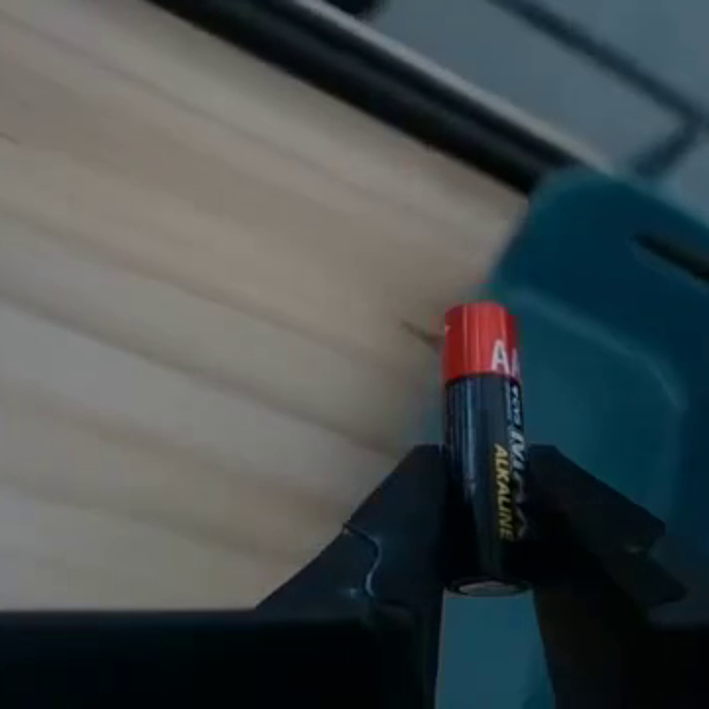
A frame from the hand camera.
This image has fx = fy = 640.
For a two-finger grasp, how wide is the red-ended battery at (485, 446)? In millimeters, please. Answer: 12
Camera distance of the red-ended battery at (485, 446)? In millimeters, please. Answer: 97
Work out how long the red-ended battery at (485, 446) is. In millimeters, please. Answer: 47
